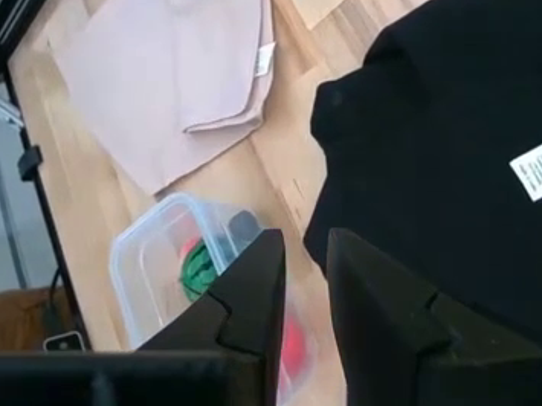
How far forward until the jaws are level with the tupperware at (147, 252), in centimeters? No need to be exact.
~28 cm
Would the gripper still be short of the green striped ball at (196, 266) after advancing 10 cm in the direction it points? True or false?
True
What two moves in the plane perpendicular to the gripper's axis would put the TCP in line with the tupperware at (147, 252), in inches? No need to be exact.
Left: 5 in, down: 7 in
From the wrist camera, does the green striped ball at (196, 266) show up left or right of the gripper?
Left
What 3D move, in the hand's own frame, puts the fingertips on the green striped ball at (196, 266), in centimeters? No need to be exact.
Left: 7 cm, down: 15 cm, forward: 23 cm
